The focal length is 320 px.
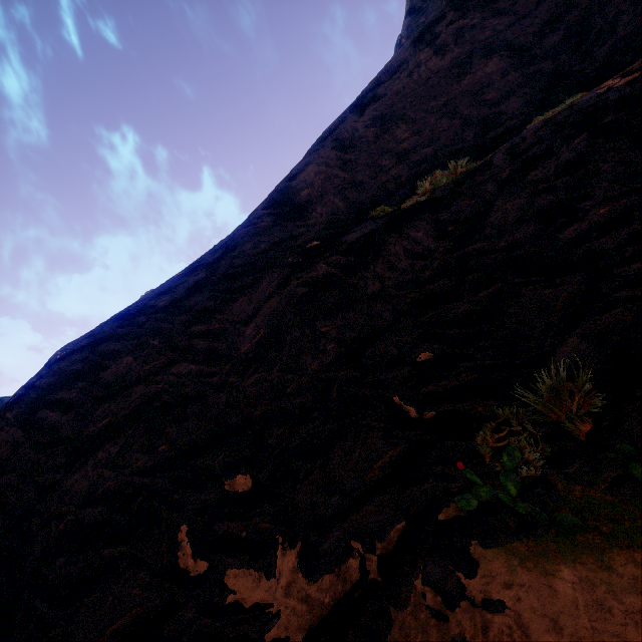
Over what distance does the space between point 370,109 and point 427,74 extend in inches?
79.6

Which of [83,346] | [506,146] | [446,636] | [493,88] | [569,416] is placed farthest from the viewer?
[493,88]

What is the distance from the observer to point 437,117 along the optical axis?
9.87 meters

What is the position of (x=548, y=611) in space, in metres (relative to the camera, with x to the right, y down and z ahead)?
(1.45, 1.86, 2.05)

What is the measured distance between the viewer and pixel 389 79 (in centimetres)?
1145

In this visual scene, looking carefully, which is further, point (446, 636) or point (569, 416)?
point (569, 416)

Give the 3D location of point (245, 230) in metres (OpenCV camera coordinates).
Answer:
(-2.32, -2.78, 9.81)

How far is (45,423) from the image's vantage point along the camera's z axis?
5961mm

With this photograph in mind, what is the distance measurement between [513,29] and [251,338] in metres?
12.1

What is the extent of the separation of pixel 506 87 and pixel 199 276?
399 inches

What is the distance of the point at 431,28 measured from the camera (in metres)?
11.1

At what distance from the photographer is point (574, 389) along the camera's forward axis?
3.12 m

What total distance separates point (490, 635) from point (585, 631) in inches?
21.0

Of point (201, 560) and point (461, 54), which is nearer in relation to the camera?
point (201, 560)

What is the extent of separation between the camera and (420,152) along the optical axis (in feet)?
31.6

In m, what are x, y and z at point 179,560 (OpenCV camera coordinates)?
(-1.54, 2.60, 3.49)

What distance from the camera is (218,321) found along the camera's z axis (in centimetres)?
692

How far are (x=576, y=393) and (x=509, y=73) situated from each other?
10.3 m

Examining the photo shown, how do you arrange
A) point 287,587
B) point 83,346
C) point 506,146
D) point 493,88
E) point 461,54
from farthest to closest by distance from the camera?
1. point 461,54
2. point 493,88
3. point 83,346
4. point 506,146
5. point 287,587

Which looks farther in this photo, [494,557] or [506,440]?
[506,440]

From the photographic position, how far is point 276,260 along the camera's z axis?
26.0ft

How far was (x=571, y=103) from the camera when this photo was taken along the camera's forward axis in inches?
260

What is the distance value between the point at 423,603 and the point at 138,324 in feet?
25.0
